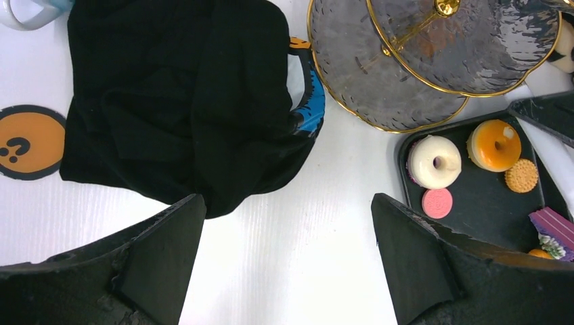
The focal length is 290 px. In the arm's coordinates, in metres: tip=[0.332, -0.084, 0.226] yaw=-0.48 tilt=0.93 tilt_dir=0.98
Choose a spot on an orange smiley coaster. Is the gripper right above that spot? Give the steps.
Orange smiley coaster: pixel (32, 125)
Spot straight below the gripper: (264, 186)
Error right in the image ≈ -0.255 m
Error up in the image ≈ 0.068 m
Image right, in the arm's axes = (cos(yaw), sin(yaw)) = (cos(-0.48), sin(-0.48)) = (0.887, -0.462)
Image up, in the arm's axes = (-sin(yaw), cos(yaw)) = (0.462, 0.887)
Move = error right * image right + error up * image up = -0.255 * (0.887, -0.462) + 0.068 * (0.462, 0.887) = (-0.195, 0.178) m
Target = tip + move = (0.332, -0.084) + (-0.195, 0.178) = (0.137, 0.094) m
Length of the move = sqrt((-0.195)^2 + 0.178^2) = 0.264 m
Lined up (within 0.02 m)? 0.264 >= 0.02, so no
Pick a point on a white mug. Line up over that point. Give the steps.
White mug: pixel (40, 19)
Spot straight below the gripper: (264, 186)
Error right in the image ≈ -0.229 m
Error up in the image ≈ 0.171 m
Image right, in the arm's axes = (cos(yaw), sin(yaw)) = (cos(-0.48), sin(-0.48)) = (0.887, -0.462)
Image up, in the arm's axes = (-sin(yaw), cos(yaw)) = (0.462, 0.887)
Move = error right * image right + error up * image up = -0.229 * (0.887, -0.462) + 0.171 * (0.462, 0.887) = (-0.124, 0.257) m
Target = tip + move = (0.332, -0.084) + (-0.124, 0.257) = (0.208, 0.173) m
Length of the move = sqrt((-0.124)^2 + 0.257^2) = 0.285 m
Already lined up (within 0.02 m)? 0.285 >= 0.02, so no
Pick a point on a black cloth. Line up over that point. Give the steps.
Black cloth: pixel (180, 123)
Spot straight below the gripper: (264, 186)
Error right in the image ≈ -0.088 m
Error up in the image ≈ 0.066 m
Image right, in the arm's axes = (cos(yaw), sin(yaw)) = (cos(-0.48), sin(-0.48)) = (0.887, -0.462)
Image up, in the arm's axes = (-sin(yaw), cos(yaw)) = (0.462, 0.887)
Move = error right * image right + error up * image up = -0.088 * (0.887, -0.462) + 0.066 * (0.462, 0.887) = (-0.048, 0.099) m
Target = tip + move = (0.332, -0.084) + (-0.048, 0.099) = (0.284, 0.015) m
Length of the move = sqrt((-0.048)^2 + 0.099^2) = 0.110 m
Already lined up (within 0.02 m)? 0.110 >= 0.02, so no
